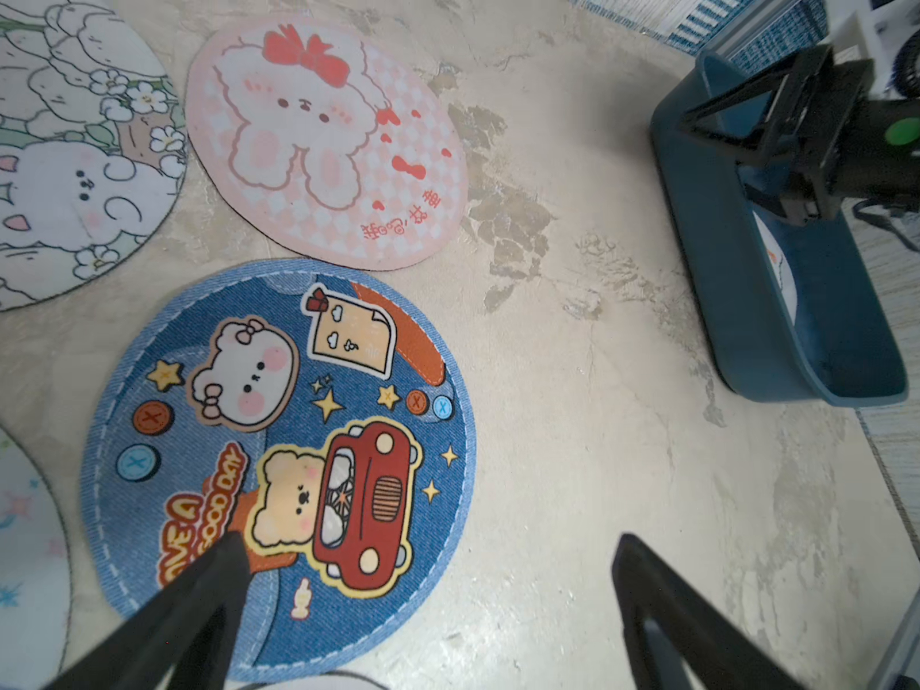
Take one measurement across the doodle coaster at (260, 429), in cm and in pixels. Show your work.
Actual size ~ 17.3 cm
Edges: (116, 369), (447, 563)
Size in the image = sqrt((447 - 116)**2 + (563 - 369)**2) = 384 px
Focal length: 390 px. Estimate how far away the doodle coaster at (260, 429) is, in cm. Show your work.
Depth = focal length * actual size / size in the image = 390 * 17.3 / 384 = 17.6 cm
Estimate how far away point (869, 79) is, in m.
0.247
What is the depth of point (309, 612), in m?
0.168
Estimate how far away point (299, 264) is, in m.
0.208
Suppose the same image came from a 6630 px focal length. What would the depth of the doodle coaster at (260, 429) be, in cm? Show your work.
Depth = focal length * actual size / size in the image = 6630 * 17.3 / 384 = 298.7 cm
